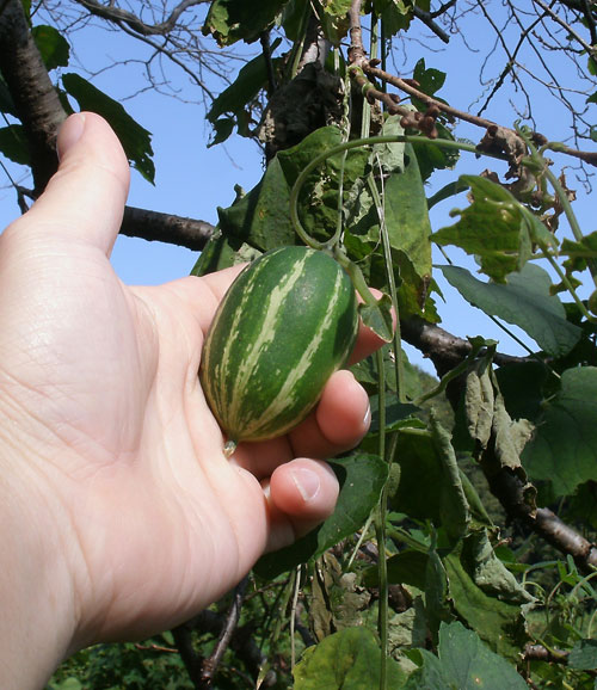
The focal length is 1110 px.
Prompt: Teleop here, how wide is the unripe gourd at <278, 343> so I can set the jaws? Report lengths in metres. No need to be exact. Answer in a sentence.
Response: The breadth of the unripe gourd at <278, 343> is about 0.04 metres.

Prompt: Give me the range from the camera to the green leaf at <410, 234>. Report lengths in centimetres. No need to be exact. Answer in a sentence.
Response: From the lens, the green leaf at <410, 234> is about 43 centimetres away.

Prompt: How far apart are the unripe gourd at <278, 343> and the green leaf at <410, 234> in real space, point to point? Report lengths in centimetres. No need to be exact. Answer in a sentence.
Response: The vector from the unripe gourd at <278, 343> to the green leaf at <410, 234> has a length of 10 centimetres.

